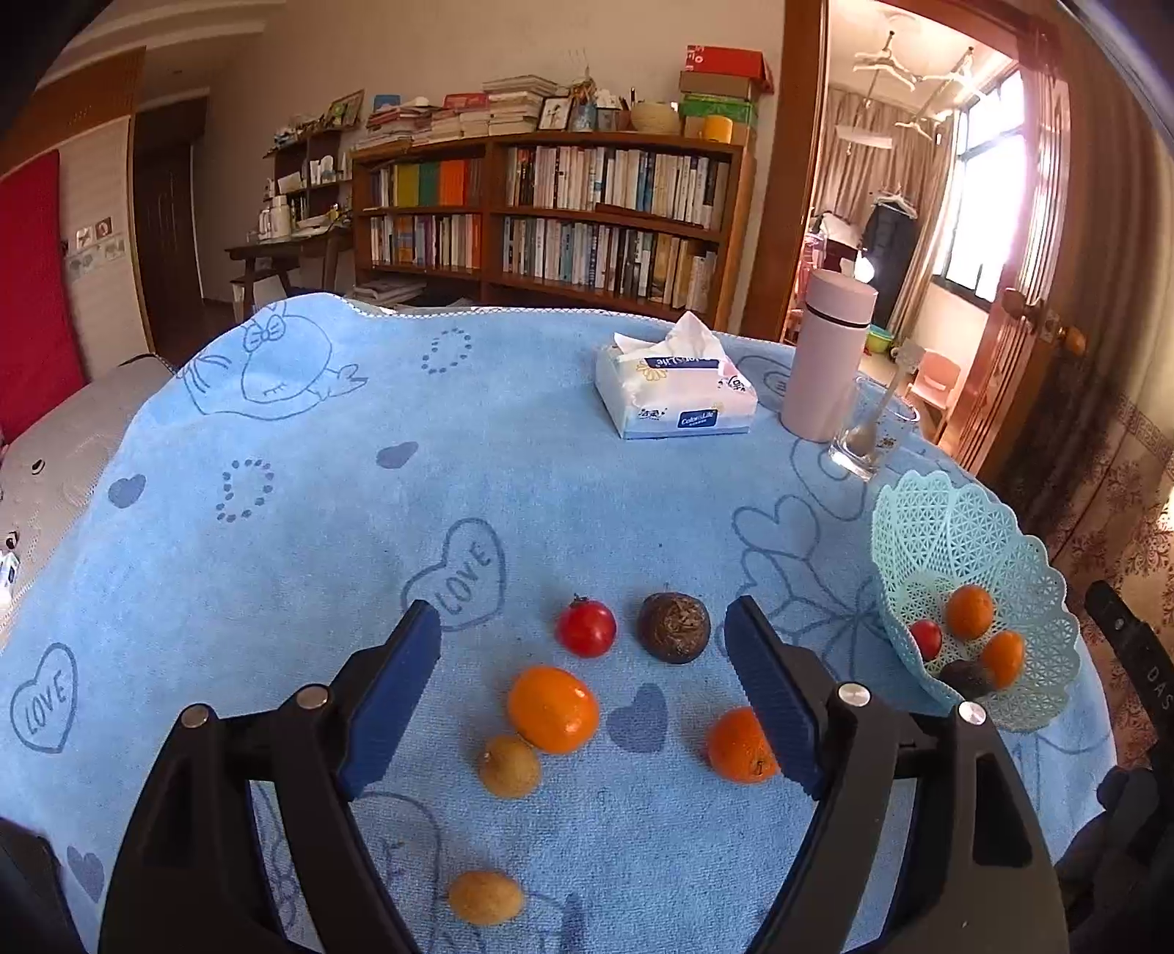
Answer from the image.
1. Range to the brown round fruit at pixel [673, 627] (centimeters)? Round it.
22 cm from the camera.
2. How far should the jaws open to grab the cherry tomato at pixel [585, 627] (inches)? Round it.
Approximately 1 in.
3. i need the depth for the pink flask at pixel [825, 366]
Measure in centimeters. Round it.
It's 35 cm away.
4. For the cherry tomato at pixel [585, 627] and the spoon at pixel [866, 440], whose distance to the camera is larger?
The spoon is the more distant one.
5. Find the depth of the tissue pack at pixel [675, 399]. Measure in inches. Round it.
The depth is 14 in.
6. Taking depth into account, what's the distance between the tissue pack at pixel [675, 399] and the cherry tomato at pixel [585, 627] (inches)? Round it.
About 8 in apart.
